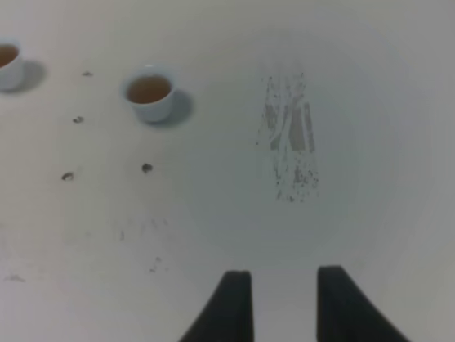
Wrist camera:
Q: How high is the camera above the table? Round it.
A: 36 cm
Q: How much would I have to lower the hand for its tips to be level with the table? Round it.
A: 24 cm
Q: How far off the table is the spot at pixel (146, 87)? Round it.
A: 3 cm
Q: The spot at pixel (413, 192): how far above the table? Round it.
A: 0 cm
